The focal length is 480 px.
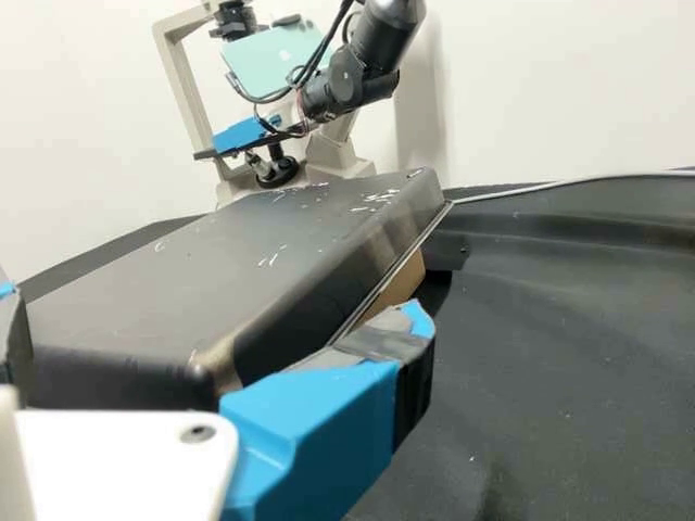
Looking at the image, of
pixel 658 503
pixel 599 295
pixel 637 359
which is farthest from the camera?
pixel 599 295

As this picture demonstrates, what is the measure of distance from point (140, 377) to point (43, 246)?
101.8 cm

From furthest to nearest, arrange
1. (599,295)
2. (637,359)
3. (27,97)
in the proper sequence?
(27,97)
(599,295)
(637,359)

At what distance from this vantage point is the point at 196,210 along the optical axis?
1152 millimetres

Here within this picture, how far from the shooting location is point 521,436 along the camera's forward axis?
28.5 cm

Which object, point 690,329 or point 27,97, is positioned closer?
point 690,329

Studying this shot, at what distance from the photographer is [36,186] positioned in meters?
1.065

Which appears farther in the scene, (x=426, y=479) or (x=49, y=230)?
(x=49, y=230)

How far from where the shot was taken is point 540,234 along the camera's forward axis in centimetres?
53.7

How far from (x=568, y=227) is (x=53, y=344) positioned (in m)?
0.483

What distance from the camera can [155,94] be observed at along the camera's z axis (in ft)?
3.484

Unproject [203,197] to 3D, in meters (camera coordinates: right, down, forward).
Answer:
(-0.325, -0.151, 1.123)

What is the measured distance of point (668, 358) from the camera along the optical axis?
311 mm

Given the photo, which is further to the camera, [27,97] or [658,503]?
[27,97]

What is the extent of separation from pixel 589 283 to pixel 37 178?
3.627 feet

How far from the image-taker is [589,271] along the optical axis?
0.434m

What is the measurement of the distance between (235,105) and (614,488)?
91.7 cm

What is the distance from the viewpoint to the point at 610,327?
1.164 feet

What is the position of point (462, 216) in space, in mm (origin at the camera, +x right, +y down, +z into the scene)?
(153, -60, 634)

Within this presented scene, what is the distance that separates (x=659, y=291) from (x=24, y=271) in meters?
1.155

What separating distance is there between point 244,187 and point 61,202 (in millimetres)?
582

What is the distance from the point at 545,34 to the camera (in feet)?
2.165

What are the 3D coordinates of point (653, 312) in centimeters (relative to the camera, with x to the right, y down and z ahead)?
(22.5, 3.6, 35.9)
